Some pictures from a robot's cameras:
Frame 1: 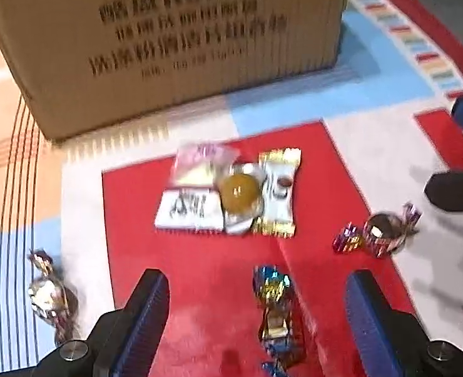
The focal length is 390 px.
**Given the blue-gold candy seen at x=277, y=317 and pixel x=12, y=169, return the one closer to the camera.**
the blue-gold candy seen at x=277, y=317

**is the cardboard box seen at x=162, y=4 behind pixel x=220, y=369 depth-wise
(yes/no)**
yes

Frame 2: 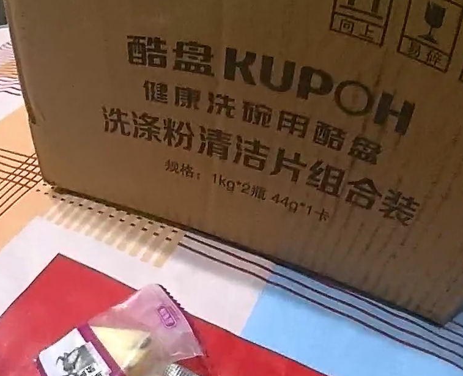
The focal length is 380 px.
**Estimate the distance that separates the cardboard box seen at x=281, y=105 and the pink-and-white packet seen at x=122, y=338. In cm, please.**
about 10.3 cm

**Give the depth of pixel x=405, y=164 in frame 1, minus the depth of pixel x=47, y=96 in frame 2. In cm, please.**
8.0 cm

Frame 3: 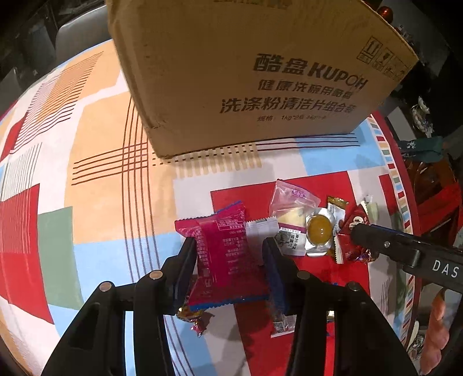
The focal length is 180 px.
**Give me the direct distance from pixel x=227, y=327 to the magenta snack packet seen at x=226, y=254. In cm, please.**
about 7.2 cm

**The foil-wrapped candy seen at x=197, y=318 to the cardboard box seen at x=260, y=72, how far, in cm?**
about 17.0 cm

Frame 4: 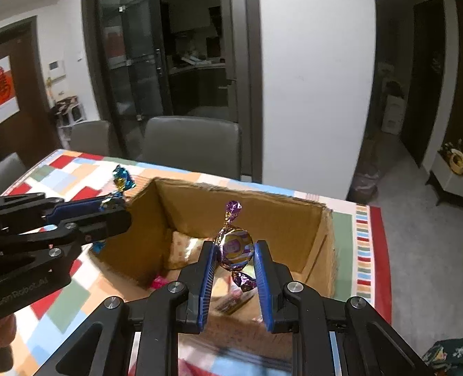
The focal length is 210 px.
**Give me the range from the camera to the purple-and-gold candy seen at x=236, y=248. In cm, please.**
about 11.8 cm

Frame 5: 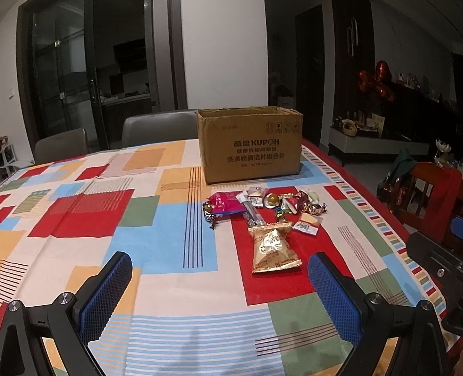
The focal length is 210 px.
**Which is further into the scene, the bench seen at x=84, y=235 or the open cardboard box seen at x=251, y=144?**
the open cardboard box

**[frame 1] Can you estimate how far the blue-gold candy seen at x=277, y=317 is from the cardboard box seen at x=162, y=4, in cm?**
about 18.5 cm

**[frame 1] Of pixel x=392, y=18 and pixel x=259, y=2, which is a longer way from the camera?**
pixel x=392, y=18

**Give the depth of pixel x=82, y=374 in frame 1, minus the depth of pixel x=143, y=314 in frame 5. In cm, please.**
-13.9 cm

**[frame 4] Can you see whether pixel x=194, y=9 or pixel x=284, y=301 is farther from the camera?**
pixel x=194, y=9

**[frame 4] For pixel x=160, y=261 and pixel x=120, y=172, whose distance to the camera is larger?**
pixel x=160, y=261

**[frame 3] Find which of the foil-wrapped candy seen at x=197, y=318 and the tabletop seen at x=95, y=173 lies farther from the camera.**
the tabletop

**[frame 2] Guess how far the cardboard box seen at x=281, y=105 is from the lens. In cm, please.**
about 13.2 cm

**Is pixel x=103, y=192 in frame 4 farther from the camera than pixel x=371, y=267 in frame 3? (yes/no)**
yes

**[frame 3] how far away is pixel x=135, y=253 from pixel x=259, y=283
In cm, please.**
about 10.1 cm

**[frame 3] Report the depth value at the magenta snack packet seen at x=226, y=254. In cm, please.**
about 11.2 cm

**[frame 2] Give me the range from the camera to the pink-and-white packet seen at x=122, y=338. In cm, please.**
about 12.8 cm

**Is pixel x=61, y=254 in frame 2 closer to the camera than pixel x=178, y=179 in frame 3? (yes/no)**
no

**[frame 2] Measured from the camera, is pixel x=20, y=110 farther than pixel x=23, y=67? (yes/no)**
yes

